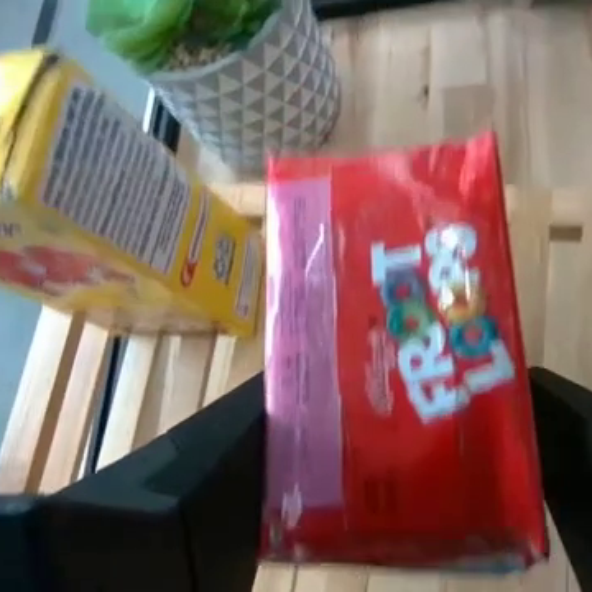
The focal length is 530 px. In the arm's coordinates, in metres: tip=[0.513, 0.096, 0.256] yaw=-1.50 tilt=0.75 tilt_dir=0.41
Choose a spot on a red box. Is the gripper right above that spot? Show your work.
Red box: pixel (405, 490)
Where the gripper would land: (413, 393)
Offset right in the picture ≈ 0.004 m
Offset up in the picture ≈ -0.019 m
Picture right, in the arm's axes = (cos(yaw), sin(yaw)) = (cos(-1.50), sin(-1.50)) = (0.071, -0.997)
Picture up, in the arm's axes = (-sin(yaw), cos(yaw)) = (0.997, 0.071)
Move = offset right × picture right + offset up × picture up = 0.004 × (0.071, -0.997) + (-0.019) × (0.997, 0.071) = (-0.019, -0.005) m
New position = tip + move = (0.513, 0.096) + (-0.019, -0.005) = (0.494, 0.091) m
Length of the move = √((-0.019)² + (-0.005)²) = 0.01965 m
Lined up (within 0.02 m)? 0.01965 < 0.02, so yes
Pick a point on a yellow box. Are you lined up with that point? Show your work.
Yellow box: pixel (4, 175)
Where the gripper would land: (413, 393)
Offset right in the picture ≈ -0.082 m
Offset up in the picture ≈ 0.045 m
Picture right, in the arm's axes = (cos(yaw), sin(yaw)) = (cos(-1.50), sin(-1.50)) = (0.071, -0.997)
Picture up, in the arm's axes = (-sin(yaw), cos(yaw)) = (0.997, 0.071)
Move = offset right × picture right + offset up × picture up = -0.082 × (0.071, -0.997) + 0.045 × (0.997, 0.071) = (0.039, 0.085) m
New position = tip + move = (0.513, 0.096) + (0.039, 0.085) = (0.552, 0.181) m
Length of the move = √(0.039² + 0.085²) = 0.094 m
Lined up (within 0.02 m)? 0.094 ≥ 0.02, so no
